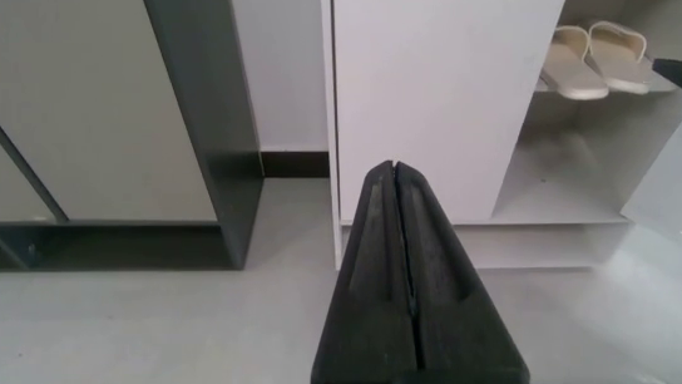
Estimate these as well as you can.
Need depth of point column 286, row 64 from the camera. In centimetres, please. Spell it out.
seventy-four centimetres

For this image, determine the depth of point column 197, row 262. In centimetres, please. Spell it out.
seventy-four centimetres

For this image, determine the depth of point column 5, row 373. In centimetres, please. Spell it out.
sixty-four centimetres

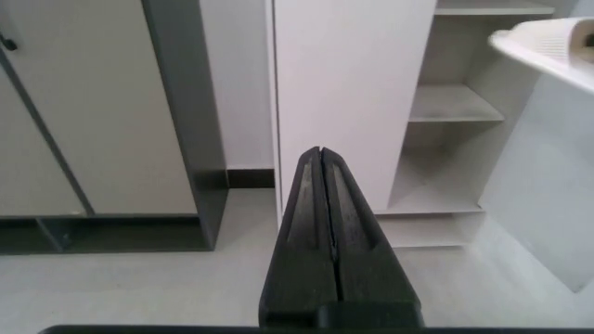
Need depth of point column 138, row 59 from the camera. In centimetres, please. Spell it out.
forty-seven centimetres

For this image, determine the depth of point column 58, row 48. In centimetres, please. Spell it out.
forty-six centimetres

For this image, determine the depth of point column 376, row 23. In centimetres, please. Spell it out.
forty-five centimetres

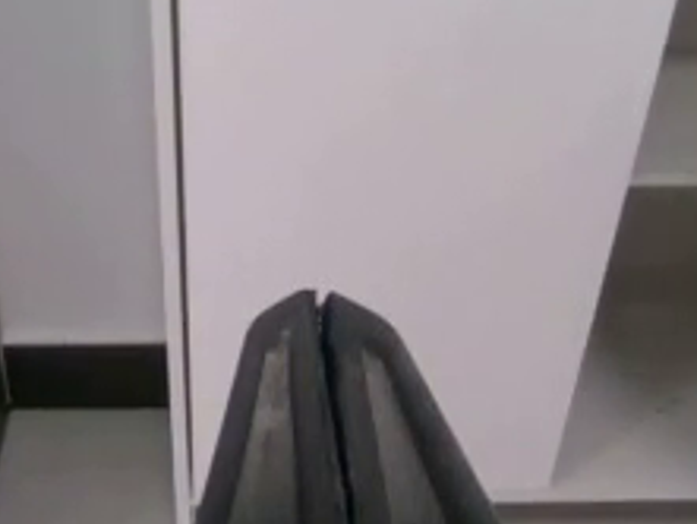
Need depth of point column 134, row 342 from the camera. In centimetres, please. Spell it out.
ninety centimetres

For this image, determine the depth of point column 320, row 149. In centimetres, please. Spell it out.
fifty-three centimetres

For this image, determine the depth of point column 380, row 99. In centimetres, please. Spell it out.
fifty-two centimetres

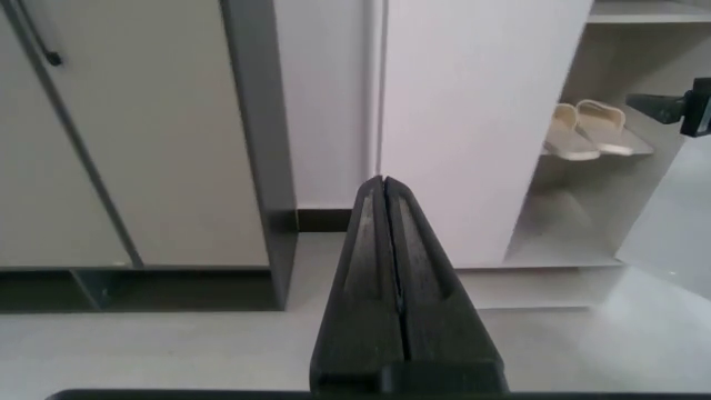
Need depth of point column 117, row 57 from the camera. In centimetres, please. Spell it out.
forty-four centimetres

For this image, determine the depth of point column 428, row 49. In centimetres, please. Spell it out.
forty-four centimetres

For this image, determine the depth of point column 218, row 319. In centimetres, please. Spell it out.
seventy-four centimetres

